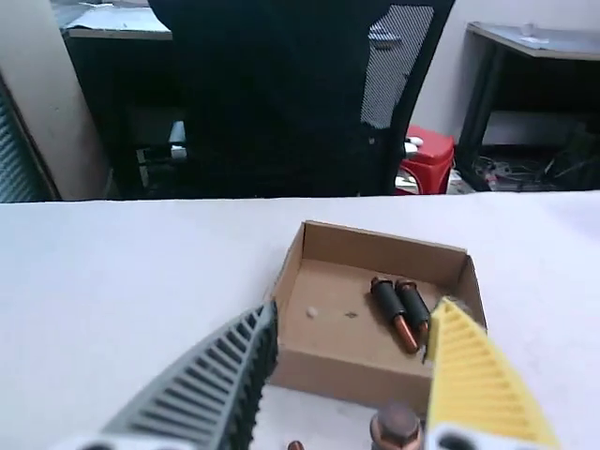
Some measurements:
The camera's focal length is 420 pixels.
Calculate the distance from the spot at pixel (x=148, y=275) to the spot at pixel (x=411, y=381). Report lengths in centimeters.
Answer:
That's roughly 24.3 cm.
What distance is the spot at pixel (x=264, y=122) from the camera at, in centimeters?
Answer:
Roughly 66.4 cm from the viewpoint.
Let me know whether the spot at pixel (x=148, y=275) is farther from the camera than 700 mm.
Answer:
Nope.
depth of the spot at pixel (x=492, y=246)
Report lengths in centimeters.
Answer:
Roughly 51.9 cm.
